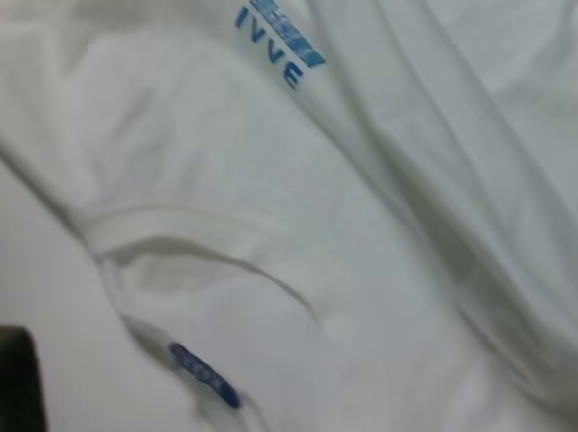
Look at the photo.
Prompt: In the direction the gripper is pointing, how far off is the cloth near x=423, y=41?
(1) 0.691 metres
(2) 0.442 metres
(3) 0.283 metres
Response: 3

